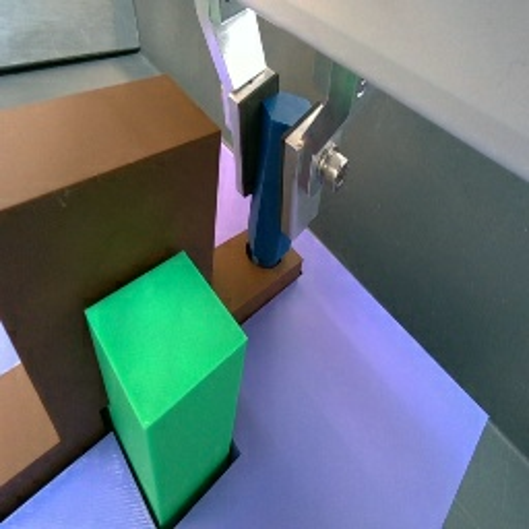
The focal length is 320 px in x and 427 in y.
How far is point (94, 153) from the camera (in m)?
0.073
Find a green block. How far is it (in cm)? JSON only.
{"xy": [170, 354], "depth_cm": 7.8}
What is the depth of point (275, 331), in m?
0.154
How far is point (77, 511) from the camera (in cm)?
10.3
